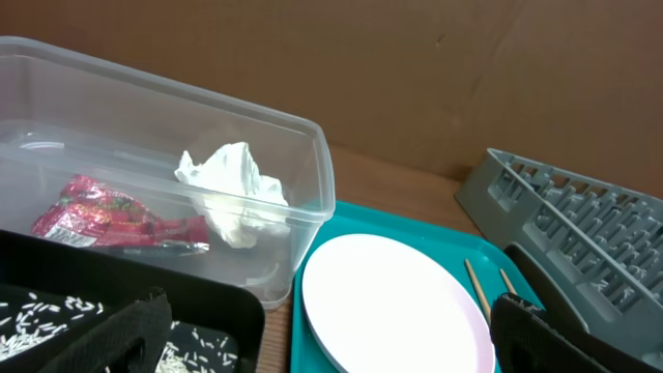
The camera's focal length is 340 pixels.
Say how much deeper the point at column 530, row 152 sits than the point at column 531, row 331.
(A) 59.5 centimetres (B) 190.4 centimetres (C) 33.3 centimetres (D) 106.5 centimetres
(A)
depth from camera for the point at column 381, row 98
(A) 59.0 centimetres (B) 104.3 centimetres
(A)
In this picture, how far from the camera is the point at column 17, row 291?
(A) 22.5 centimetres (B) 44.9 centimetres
(A)
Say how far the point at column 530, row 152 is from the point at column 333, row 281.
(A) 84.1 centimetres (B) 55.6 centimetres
(B)
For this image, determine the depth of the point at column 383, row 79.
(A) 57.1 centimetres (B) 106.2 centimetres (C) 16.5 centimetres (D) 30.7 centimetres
(A)
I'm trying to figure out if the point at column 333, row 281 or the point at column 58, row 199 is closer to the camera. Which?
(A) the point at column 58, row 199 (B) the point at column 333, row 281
(A)
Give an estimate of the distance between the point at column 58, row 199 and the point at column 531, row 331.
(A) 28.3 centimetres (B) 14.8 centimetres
(A)
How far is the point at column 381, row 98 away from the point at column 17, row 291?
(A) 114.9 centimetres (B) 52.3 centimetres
(B)
